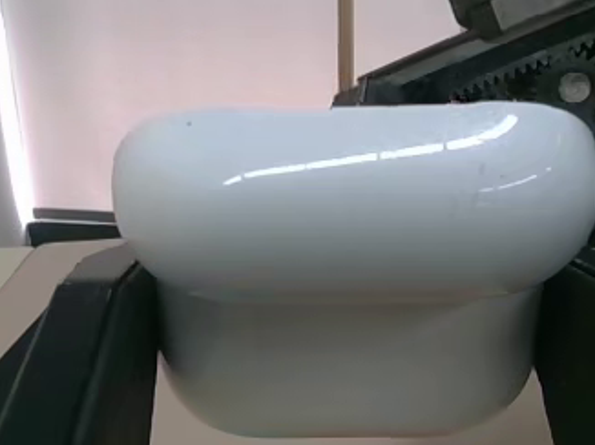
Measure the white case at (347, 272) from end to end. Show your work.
True size ≈ 4.5 cm
Opposite edges: (156, 277), (563, 267)
Size in the image = sqrt((563 - 156)^2 + (277 - 267)^2) = 407 px
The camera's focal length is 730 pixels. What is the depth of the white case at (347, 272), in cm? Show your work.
Distance from the camera = focal length * true size / size in the image = 730 * 4.5 / 407 = 8.1 cm
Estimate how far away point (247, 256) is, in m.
0.08
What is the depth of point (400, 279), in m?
0.08
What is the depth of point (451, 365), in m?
0.09
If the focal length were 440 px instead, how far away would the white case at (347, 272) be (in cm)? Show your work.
Distance from the camera = focal length * true size / size in the image = 440 * 4.5 / 407 = 4.9 cm
